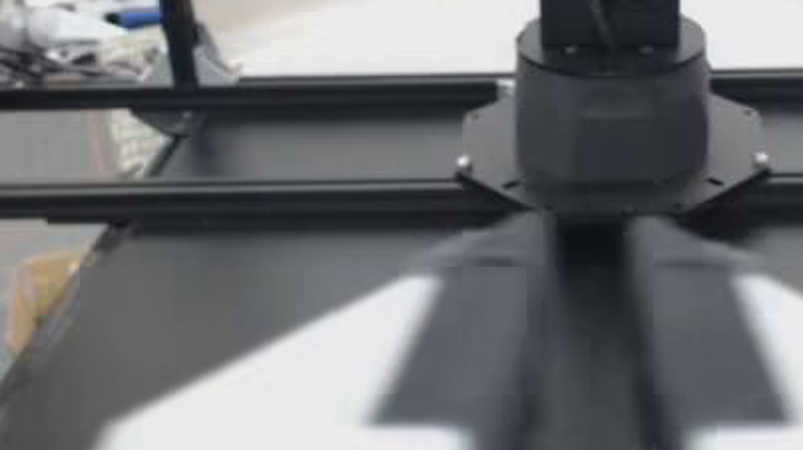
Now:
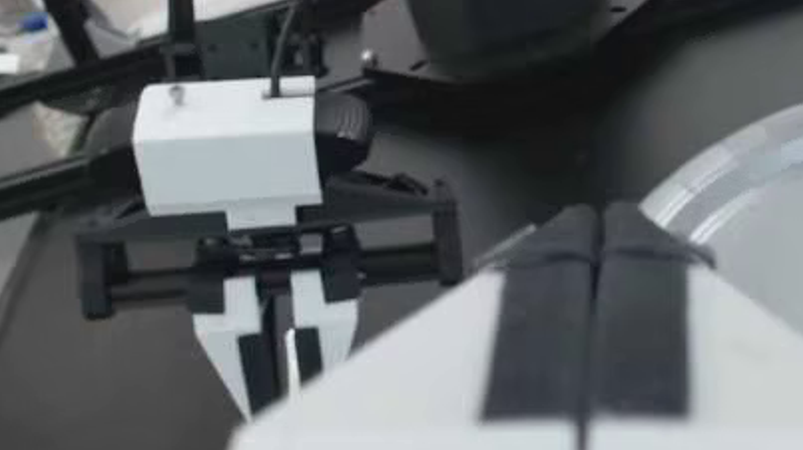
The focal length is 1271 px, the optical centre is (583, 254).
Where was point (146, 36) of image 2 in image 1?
[247, 75]
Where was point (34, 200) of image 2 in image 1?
[106, 213]
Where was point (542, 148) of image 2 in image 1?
[614, 301]
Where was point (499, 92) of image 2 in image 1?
[582, 231]
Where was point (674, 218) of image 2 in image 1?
hidden
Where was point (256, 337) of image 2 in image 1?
out of view
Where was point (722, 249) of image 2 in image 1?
out of view
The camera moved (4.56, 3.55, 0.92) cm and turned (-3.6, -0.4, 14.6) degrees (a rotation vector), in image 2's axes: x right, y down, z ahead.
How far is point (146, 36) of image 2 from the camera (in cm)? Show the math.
In image 1: (247, 75)
Lens distortion: small
Corrected for the turn = (247, 75) rotated by (3.6, 0.4, -14.6) degrees = (209, 84)
Disparity in x = 209 − 146 = 63 px
Pixels from centre = 209 − 583 = -374 px
Depth = (focal length × move right − pixels from centre × move ahead) / disparity = (1271 × 4.56 − (-374) × 0.92) / 63 = (5795.76 − (-344.08)) / 63 = 6139.84 / 63 = 97.5 cm
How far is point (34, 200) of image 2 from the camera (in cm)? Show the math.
In image 1: (106, 213)
Lens distortion: small
Corrected for the turn = (106, 213) rotated by (3.6, 0.4, -14.6) degrees = (110, 254)
Disparity in x = 110 − 34 = 76 px
Pixels from centre = 110 − 583 = -473 px
Depth = (focal length × move right − pixels from centre × move ahead) / disparity = (1271 × 4.56 − (-473) × 0.92) / 76 = (5795.76 − (-435.16)) / 76 = 6230.92 / 76 = 82.0 cm
